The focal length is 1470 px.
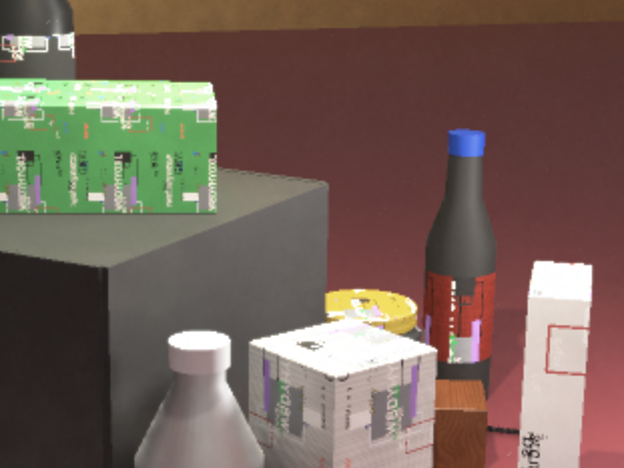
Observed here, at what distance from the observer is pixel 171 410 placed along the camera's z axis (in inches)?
28.95

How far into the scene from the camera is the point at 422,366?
2.557ft

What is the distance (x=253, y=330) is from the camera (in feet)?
2.846

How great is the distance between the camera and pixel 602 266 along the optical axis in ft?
5.623

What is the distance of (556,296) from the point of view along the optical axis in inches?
36.85

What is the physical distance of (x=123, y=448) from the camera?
75.7 centimetres

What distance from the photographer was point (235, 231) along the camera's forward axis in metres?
0.834

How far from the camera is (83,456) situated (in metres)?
0.754
